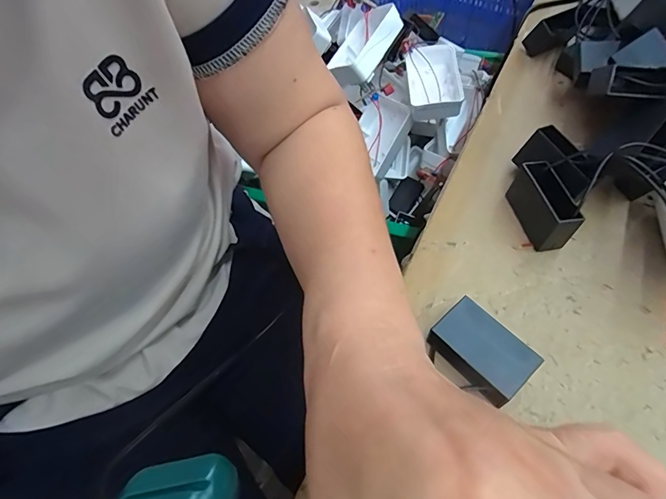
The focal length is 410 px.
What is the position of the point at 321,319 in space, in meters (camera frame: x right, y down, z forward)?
(-0.004, 0.029, 0.170)

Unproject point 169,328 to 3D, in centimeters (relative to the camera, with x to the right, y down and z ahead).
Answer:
(-12.4, 6.1, 32.1)

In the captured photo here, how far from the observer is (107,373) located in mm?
304

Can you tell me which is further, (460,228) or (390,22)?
(390,22)

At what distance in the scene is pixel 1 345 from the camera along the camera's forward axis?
21.2 centimetres

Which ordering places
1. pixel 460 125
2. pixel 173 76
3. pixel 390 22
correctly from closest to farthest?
pixel 173 76
pixel 390 22
pixel 460 125

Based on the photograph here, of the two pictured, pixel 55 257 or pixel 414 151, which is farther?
pixel 414 151

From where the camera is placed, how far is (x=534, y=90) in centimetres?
34.3

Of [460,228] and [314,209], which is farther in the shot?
[460,228]

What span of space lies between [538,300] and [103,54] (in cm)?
24.5

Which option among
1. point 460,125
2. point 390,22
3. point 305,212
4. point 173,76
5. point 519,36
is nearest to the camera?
point 173,76

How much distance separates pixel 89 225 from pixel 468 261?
20.3 cm

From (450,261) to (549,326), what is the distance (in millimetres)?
65

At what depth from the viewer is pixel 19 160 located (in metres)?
0.174

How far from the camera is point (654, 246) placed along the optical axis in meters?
0.248

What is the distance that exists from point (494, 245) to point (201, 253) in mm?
200

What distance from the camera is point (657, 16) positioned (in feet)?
0.921

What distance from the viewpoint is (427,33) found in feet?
1.747

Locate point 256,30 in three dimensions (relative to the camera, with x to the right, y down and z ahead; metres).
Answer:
(-0.038, -0.111, 0.211)

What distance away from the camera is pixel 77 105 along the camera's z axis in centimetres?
17.4

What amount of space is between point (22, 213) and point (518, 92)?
1.162ft

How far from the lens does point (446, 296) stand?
236 mm

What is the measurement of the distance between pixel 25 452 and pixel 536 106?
0.466m
